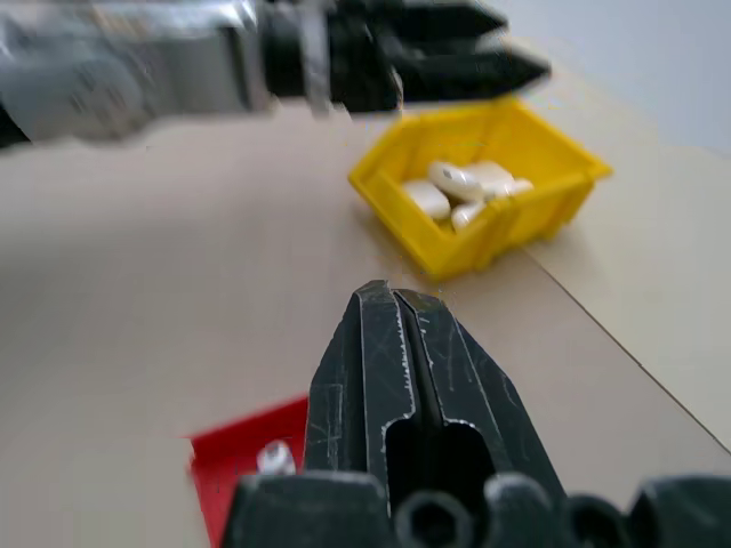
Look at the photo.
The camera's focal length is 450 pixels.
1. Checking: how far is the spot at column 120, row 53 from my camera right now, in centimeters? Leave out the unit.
22.1
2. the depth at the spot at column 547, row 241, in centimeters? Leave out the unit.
40.3
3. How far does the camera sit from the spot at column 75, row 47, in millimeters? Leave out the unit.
217
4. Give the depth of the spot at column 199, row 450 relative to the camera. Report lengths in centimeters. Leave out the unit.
22.0
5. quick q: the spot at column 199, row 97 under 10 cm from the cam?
Nope
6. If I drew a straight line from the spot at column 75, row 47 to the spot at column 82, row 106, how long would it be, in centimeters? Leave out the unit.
2.8
